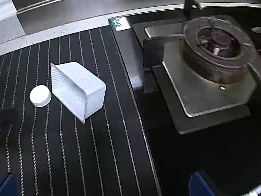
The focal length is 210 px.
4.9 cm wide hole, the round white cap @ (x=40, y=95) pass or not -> Yes.
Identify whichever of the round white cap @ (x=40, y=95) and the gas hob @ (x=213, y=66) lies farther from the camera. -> round white cap
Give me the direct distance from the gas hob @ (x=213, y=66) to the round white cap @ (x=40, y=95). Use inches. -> 9.7
